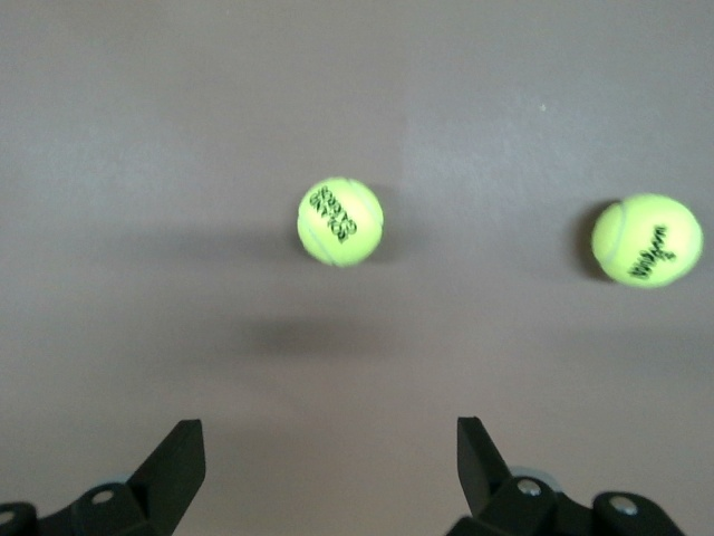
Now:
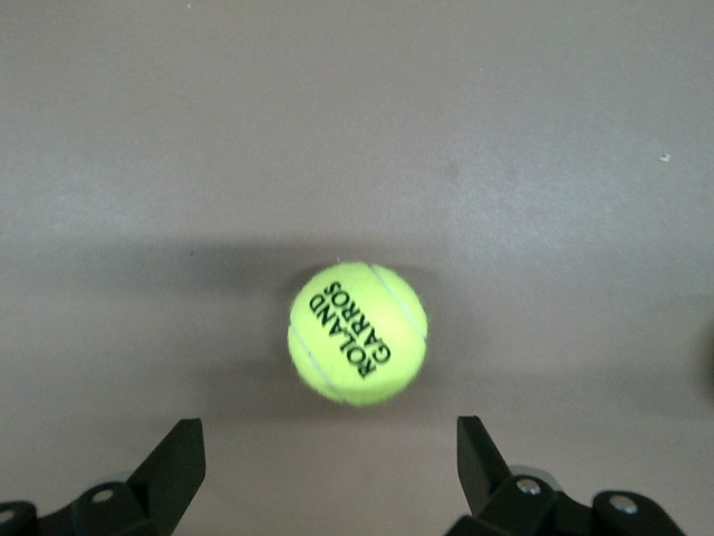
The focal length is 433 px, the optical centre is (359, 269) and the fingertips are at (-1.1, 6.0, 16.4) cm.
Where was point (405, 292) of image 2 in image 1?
[368, 195]
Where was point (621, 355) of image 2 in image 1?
[516, 240]
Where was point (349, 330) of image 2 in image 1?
[332, 214]
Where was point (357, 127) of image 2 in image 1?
[340, 91]
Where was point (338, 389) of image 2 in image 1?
[328, 251]
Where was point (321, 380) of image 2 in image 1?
[317, 246]
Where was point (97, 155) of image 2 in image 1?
[166, 119]
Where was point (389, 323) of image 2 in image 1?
[356, 210]
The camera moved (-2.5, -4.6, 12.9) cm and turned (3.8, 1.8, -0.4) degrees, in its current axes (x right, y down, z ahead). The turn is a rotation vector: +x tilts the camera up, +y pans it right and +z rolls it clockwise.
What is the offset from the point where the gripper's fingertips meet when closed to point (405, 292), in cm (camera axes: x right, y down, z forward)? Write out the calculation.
Match in image 1: (368, 195)
Lens distortion: small
With the camera's turn undone = (368, 195) rotated by (-3.8, -1.8, 0.4) degrees = (355, 224)
Shift in y = 224 - 292 = -68 px
Pixels from centre = 224 - 269 = -45 px
Depth = (focal length × move down - pixels from centre × move ahead) / shift = (433 × (-4.6) - (-45) × 12.9) / (-68) = (-1991.8 - (-580.5)) / (-68) = -1411.3 / (-68) = 20.8 cm
Right of the camera = (x - centre x) × depth / focal length = (405 - 359) × 20.8 / 433 = 2.2 cm
Down from the camera = (y - centre y) × depth / focal length = (292 - 269) × 20.8 / 433 = 1.1 cm
Offset = (right, down, depth) - fingertips = (2.2, 1.1, 20.8) - (-1.1, 6.0, 16.4) = (3.3, -4.9, 4.4) cm
Would the fingertips close on that exact spot? no
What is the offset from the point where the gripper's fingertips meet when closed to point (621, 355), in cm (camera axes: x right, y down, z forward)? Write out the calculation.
Match in image 1: (516, 240)
Lens distortion: small
With the camera's turn undone = (516, 240) rotated by (-3.8, -1.8, 0.4) degrees = (501, 270)
Shift in x = 501 - 621 = -120 px
Pixels from centre = 501 - 359 = 142 px
Depth = (focal length × move right - pixels from centre × move ahead) / shift = (433 × (-2.5) - 142 × 12.9) / (-120) = (-1082.5 - 1831.8) / (-120) = -2914.3 / (-120) = 24.3 cm
Right of the camera ≈ 14.9 cm
Down from the camera ≈ 4.9 cm
Offset = (right, down, depth) - fingertips = (14.9, 4.9, 24.3) - (-1.1, 6.0, 16.4) = (16.0, -1.1, 7.9) cm
Would the fingertips close on that exact spot? no
